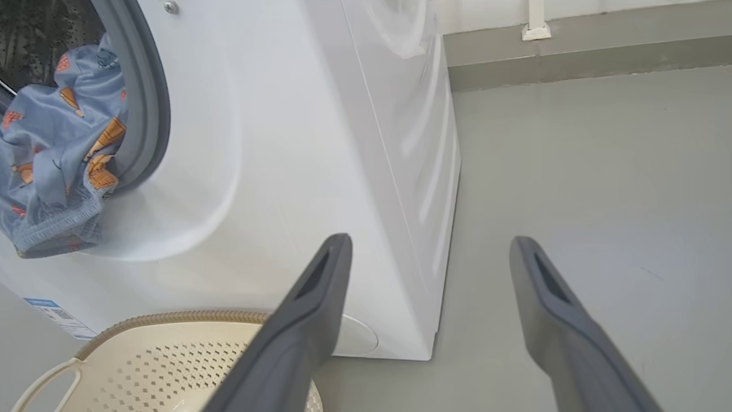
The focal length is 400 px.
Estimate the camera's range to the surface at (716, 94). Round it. 24 in
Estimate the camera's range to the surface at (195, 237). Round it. 15 in
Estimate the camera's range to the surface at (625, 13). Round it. 31 in
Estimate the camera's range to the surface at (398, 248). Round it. 13 in
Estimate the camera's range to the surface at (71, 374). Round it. 19 in
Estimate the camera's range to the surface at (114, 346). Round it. 19 in
